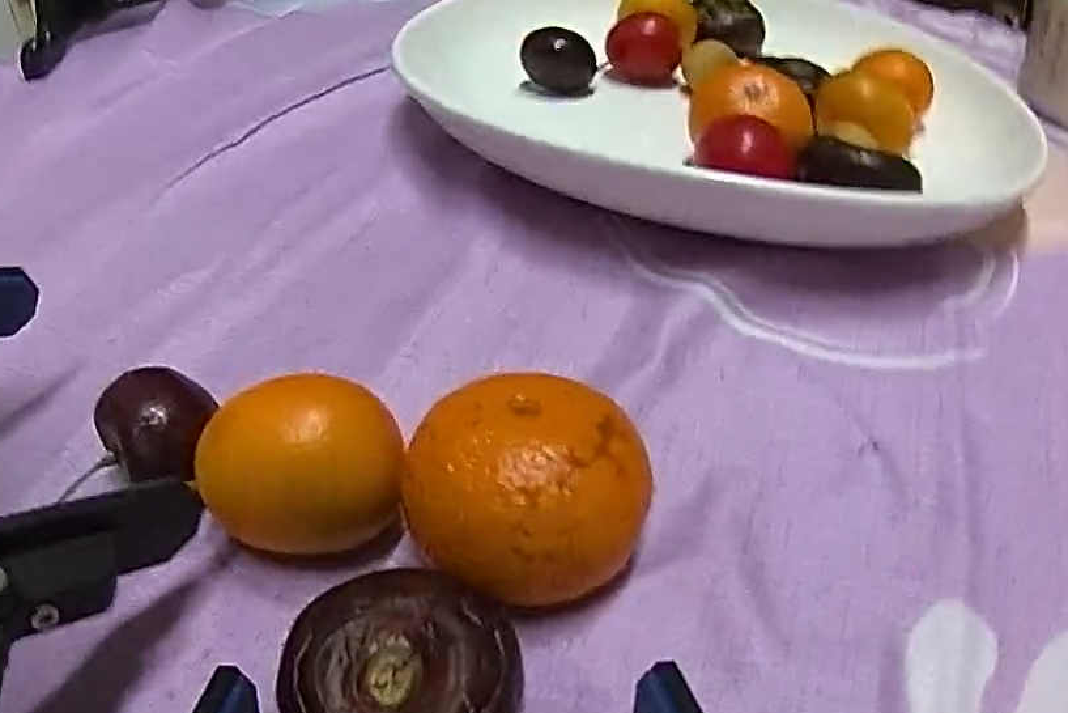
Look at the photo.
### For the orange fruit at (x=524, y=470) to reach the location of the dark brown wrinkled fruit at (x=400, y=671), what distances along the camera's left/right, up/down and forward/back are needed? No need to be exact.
left: 20 mm; down: 32 mm; back: 7 mm

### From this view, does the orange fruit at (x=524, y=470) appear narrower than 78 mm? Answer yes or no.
yes

